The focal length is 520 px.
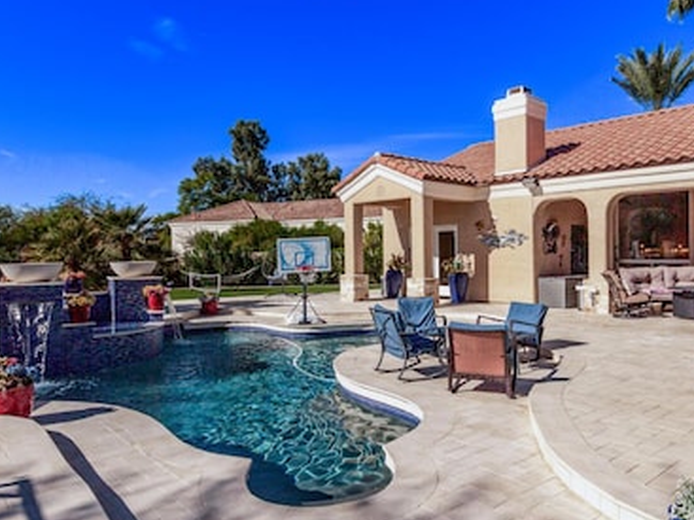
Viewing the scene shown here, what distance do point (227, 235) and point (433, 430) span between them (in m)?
23.0

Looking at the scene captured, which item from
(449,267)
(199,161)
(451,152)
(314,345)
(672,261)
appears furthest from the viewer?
(199,161)

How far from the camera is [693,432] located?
5.03m

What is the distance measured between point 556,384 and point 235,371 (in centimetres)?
580

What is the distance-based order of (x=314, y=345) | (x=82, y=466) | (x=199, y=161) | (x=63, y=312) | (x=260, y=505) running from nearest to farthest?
1. (x=260, y=505)
2. (x=82, y=466)
3. (x=63, y=312)
4. (x=314, y=345)
5. (x=199, y=161)

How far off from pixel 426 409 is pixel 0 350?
780 centimetres

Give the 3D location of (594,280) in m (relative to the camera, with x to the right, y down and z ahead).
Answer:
(6.79, 0.57, 14.12)

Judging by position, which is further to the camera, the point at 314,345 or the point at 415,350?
the point at 314,345

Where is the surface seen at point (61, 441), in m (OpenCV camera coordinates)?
(-3.07, 1.95, 5.68)

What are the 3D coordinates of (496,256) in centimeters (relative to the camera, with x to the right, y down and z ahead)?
(483, -12, 1672)

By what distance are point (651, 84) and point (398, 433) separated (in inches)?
1190

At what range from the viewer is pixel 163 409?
25.1ft

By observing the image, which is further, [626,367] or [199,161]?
[199,161]

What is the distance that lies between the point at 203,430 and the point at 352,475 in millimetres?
2469

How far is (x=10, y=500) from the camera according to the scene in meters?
4.02

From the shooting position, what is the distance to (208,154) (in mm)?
56119

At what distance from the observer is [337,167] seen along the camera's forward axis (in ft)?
192

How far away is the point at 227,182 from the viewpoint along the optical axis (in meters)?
56.5

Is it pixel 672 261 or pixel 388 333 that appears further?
pixel 672 261

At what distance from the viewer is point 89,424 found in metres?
6.21

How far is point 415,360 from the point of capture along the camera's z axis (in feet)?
28.4

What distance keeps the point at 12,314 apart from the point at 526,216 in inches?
527

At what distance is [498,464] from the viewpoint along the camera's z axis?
4702mm
